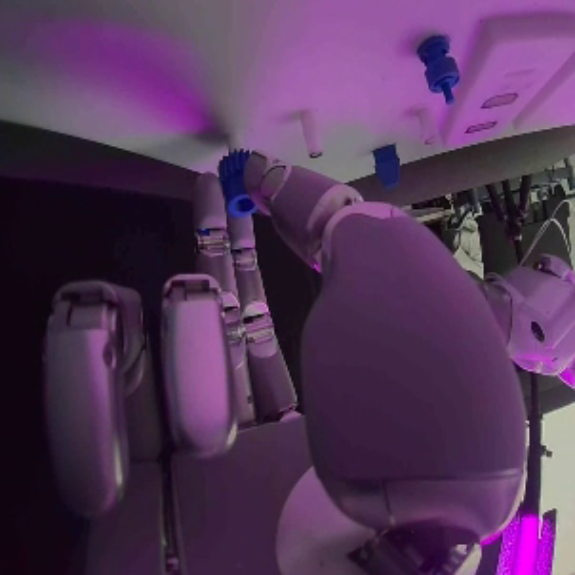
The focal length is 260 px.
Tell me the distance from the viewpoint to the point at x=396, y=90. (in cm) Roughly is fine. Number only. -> 11
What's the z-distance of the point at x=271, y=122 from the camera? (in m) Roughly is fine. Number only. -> 0.12
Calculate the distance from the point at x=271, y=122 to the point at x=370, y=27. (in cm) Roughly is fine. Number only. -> 6
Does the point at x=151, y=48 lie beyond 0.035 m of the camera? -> Yes.
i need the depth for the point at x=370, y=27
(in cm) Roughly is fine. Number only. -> 7
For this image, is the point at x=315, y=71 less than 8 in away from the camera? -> Yes.
